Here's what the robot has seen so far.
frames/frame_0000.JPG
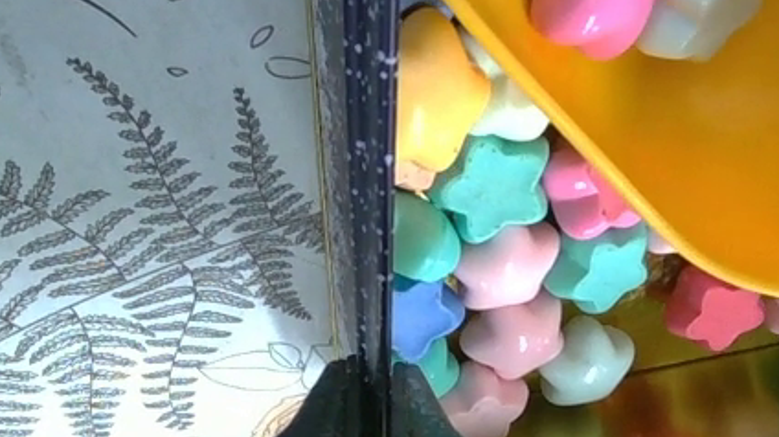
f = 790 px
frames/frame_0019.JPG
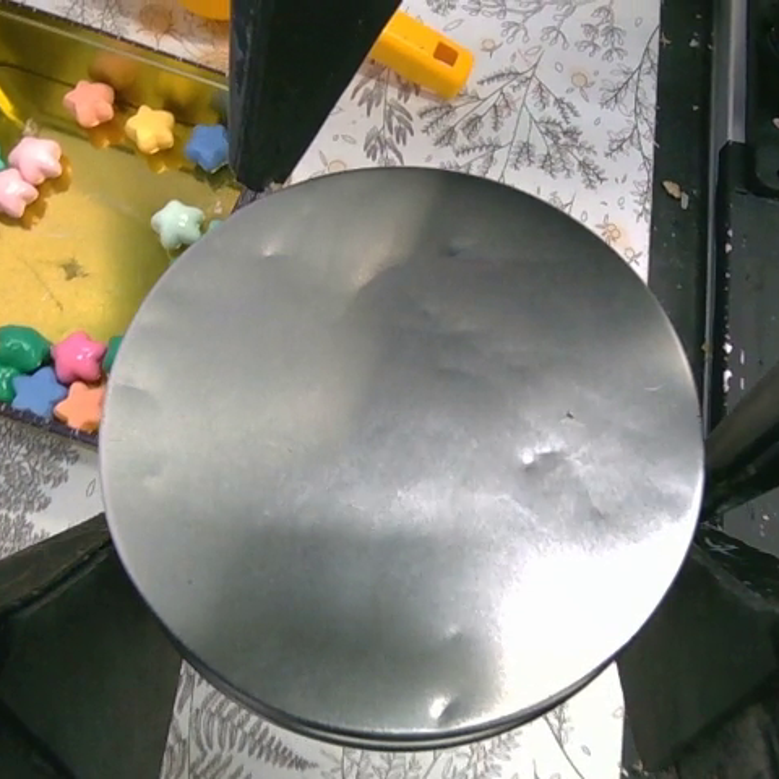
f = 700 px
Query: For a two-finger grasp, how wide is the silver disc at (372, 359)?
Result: That'd be about 7.9 cm.
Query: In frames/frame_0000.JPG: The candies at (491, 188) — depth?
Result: 13.8 cm from the camera.
